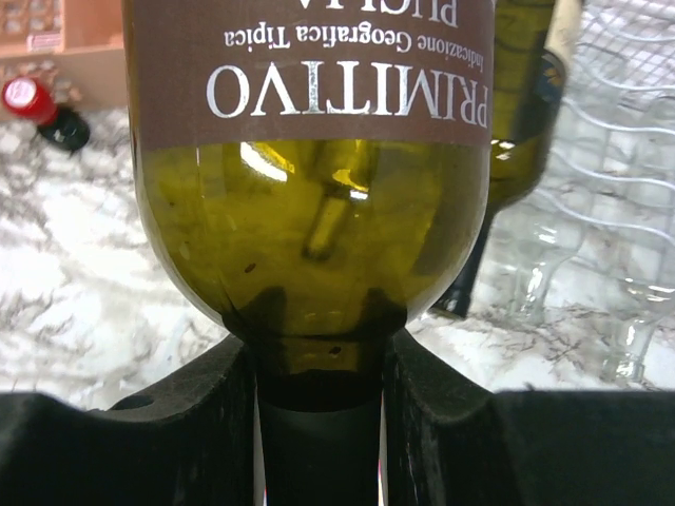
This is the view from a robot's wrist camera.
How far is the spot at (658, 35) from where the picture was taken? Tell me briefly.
About 495 mm.
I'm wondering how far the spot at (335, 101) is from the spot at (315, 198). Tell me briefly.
roughly 16 mm
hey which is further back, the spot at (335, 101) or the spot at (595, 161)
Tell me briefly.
The spot at (595, 161) is deeper.
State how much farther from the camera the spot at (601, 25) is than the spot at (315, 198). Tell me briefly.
About 419 mm further away.
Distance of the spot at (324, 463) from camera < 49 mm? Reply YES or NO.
NO
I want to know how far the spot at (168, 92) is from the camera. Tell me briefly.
Estimated at 76 mm.
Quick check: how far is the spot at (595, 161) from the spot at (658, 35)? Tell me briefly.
My estimate is 176 mm.
